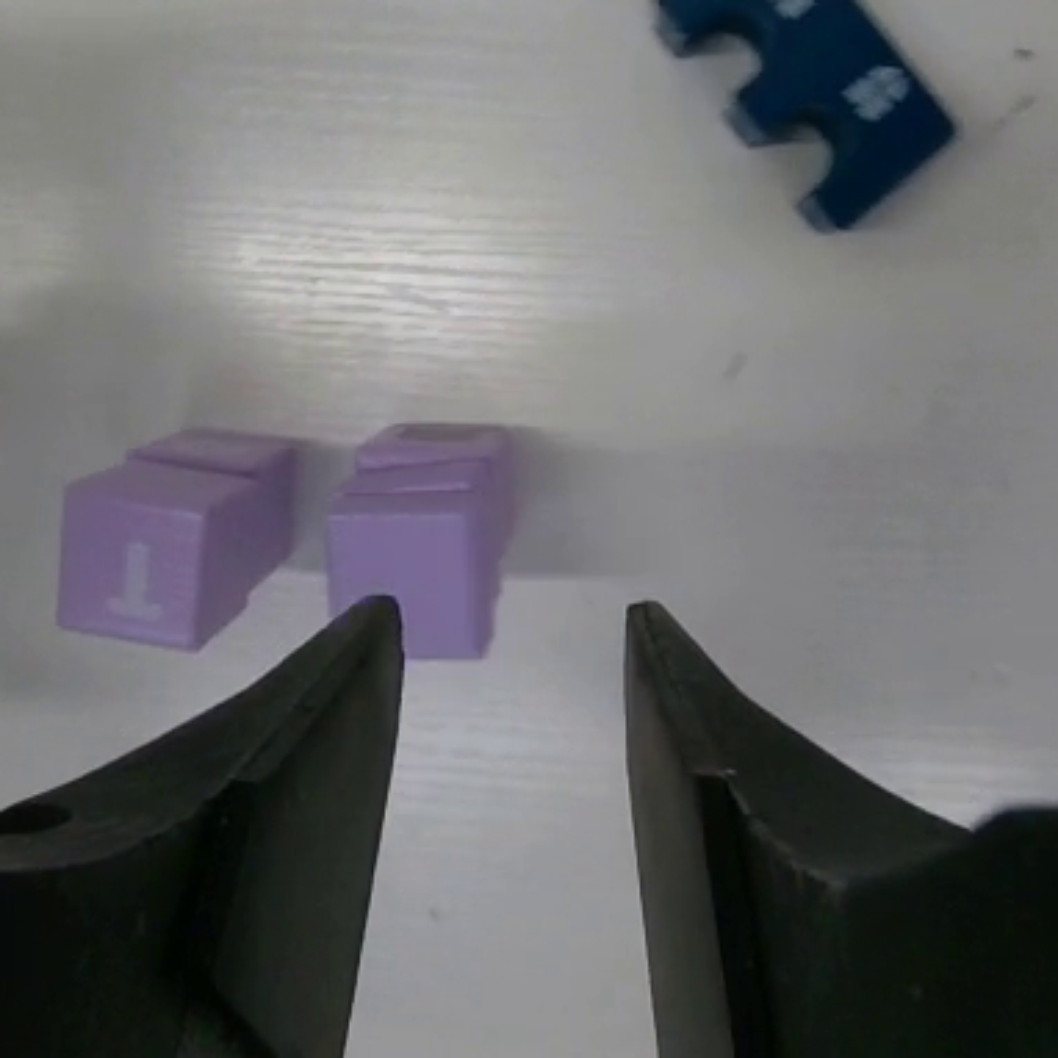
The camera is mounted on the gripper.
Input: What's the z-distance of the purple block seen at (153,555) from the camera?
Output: Approx. 0.207 m
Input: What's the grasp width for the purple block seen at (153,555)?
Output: Approx. 0.036 m
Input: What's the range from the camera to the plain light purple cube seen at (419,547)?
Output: Approx. 0.203 m
